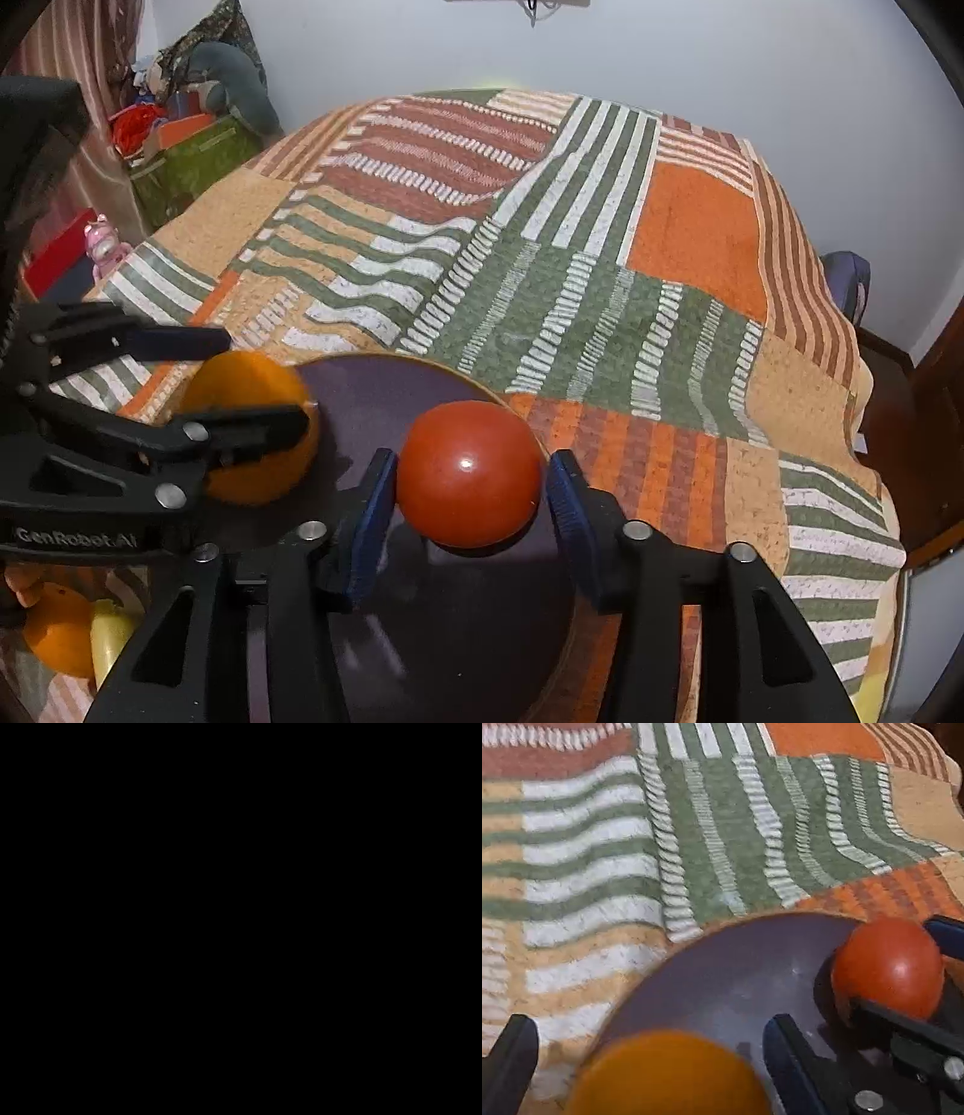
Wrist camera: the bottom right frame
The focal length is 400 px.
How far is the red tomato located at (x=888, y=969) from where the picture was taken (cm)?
13.8 cm
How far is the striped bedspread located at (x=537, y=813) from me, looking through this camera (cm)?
20.3 cm
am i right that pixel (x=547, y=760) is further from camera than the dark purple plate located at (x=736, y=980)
yes
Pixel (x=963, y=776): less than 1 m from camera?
no
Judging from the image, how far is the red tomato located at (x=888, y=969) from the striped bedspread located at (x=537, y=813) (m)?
0.197 m
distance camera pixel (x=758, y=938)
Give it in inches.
6.7 in
